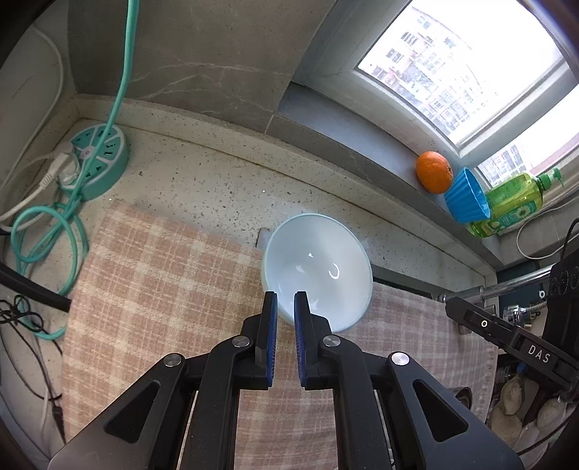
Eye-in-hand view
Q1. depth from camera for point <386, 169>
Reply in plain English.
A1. I'd estimate 0.293m.

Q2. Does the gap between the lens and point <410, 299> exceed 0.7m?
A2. Nope

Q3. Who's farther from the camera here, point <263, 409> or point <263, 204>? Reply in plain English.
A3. Point <263, 204>.

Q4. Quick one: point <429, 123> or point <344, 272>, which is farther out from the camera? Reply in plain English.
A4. Point <429, 123> lies farther out.

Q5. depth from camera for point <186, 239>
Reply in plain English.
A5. The camera is 0.207m from point <186, 239>.

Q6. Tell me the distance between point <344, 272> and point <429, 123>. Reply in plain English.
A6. I get 0.350m.

